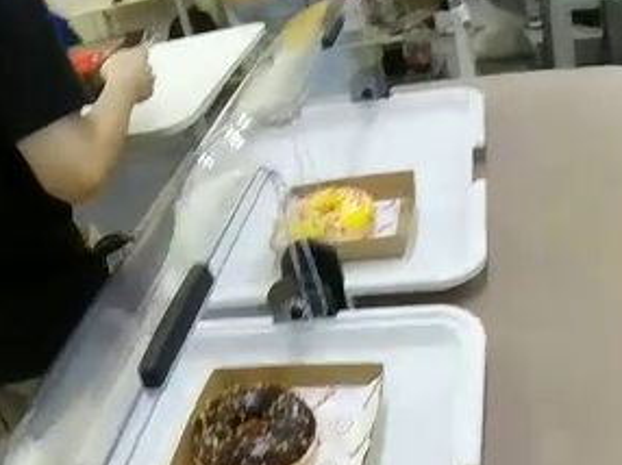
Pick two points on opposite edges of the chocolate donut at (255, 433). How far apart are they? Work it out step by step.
Real size ≈ 9.1 cm
Opposite edges: (192, 437), (316, 437)
Size in pixels = 316 - 192 = 124 px
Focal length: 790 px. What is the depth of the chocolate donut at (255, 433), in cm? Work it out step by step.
Depth = focal length × real size / size in pixels = 790 × 9.1 / 124 = 58.0 cm
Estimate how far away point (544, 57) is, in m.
2.729
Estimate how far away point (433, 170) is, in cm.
88.0
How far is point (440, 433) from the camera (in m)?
0.562
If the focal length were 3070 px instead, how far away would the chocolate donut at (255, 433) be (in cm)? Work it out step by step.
Depth = focal length × real size / size in pixels = 3070 × 9.1 / 124 = 225.3 cm
